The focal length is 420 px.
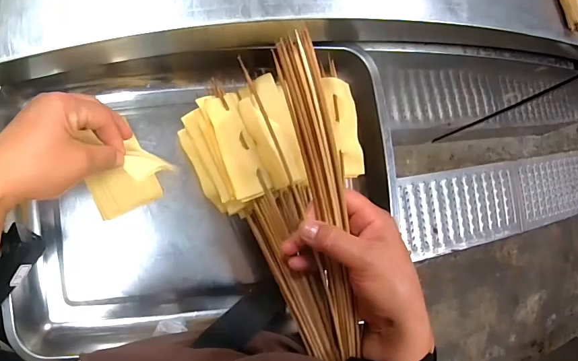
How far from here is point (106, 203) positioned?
35.9cm

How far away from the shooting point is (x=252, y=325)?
0.319 meters

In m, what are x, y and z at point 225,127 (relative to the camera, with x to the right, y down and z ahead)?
(-0.053, -0.045, 0.345)

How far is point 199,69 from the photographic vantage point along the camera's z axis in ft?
1.548

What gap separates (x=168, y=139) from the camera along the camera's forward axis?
1.305 feet

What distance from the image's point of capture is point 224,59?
1.609 feet

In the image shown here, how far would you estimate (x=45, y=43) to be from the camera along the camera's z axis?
28.1 centimetres

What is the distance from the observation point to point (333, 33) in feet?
1.383

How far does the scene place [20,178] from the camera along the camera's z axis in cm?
22.5

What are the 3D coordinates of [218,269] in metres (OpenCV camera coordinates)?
(-0.071, 0.090, 0.413)

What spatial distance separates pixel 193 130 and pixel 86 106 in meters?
0.111

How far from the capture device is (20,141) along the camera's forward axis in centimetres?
23.1

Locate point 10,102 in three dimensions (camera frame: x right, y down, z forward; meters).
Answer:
(-0.253, -0.080, 0.319)
